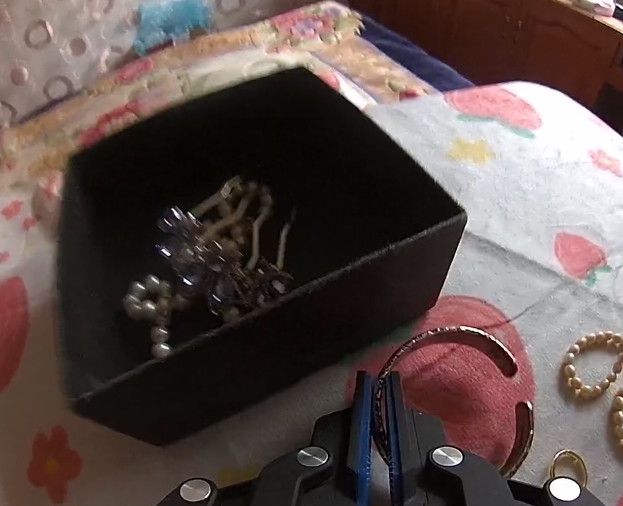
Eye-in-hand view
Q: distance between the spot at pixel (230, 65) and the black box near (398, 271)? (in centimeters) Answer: 103.6
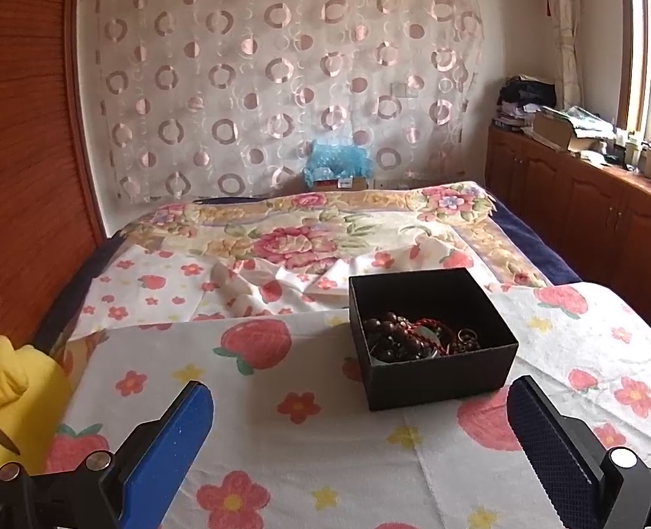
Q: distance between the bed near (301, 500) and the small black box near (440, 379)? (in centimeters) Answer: 14.4
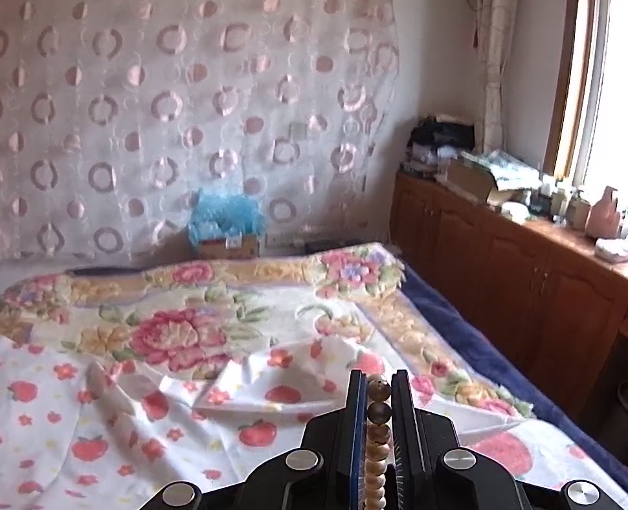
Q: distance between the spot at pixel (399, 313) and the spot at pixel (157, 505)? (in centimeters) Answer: 118.2
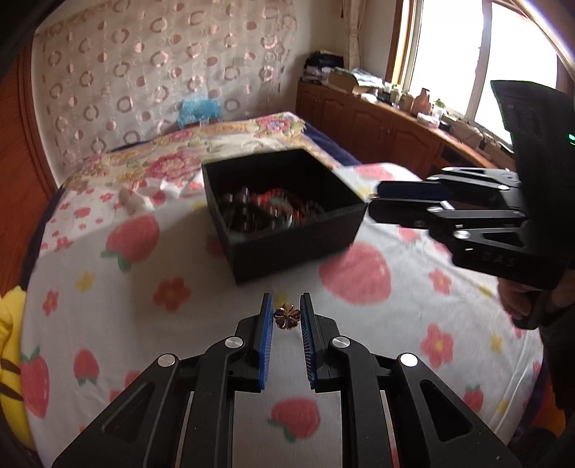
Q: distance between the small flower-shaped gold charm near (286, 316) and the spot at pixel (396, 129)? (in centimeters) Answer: 146.9
